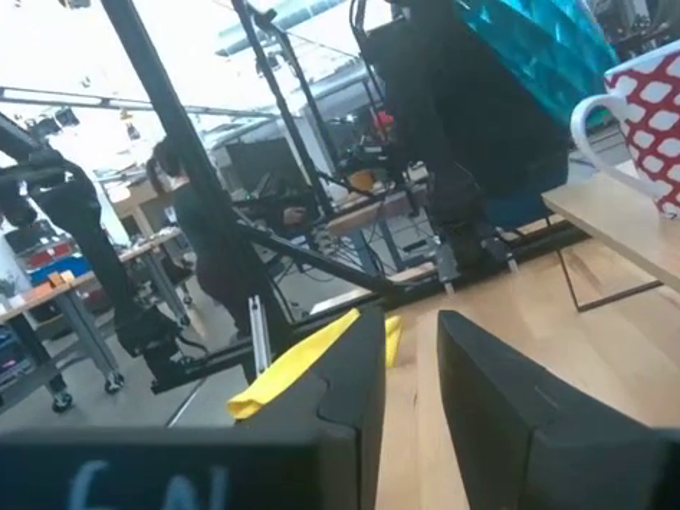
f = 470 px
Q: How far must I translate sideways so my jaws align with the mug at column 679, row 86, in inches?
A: right 6.7 inches
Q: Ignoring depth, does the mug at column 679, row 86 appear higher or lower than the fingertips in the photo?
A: higher
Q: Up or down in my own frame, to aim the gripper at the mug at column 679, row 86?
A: up
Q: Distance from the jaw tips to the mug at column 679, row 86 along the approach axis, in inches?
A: approximately 7.7 inches
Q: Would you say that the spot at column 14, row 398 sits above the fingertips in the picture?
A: no
